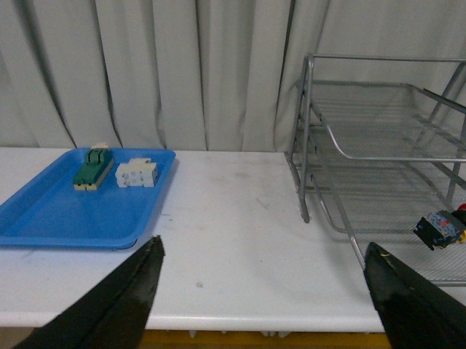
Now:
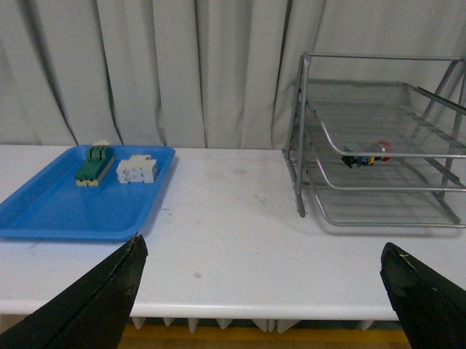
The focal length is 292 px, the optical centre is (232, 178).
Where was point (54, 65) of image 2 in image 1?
[52, 66]
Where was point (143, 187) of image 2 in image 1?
[143, 192]
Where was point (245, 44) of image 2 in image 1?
[247, 45]
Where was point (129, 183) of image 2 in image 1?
[129, 187]
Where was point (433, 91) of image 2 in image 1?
[440, 93]
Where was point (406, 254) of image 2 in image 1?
on the gripper
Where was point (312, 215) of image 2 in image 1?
[316, 221]
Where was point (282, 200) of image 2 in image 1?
[285, 205]
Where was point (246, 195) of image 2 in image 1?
[248, 200]
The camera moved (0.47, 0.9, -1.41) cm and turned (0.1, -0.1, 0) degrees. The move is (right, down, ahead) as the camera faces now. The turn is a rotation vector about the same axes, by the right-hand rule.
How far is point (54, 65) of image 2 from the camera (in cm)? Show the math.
In image 1: (52, 66)
Lens distortion: small
With the camera's turn undone = (52, 66) rotated by (-0.1, 0.1, 0) degrees = (53, 67)
Disparity in y = 67 - 65 = 2 px, too small to triangulate
Depth ~ 63.6 cm
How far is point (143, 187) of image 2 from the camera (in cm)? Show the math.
In image 1: (143, 192)
Lens distortion: small
With the camera's turn undone = (143, 192) rotated by (-0.1, 0.1, 0) degrees = (144, 193)
Disparity in y = 193 - 187 = 6 px, too small to triangulate
Depth ~ 59.4 cm
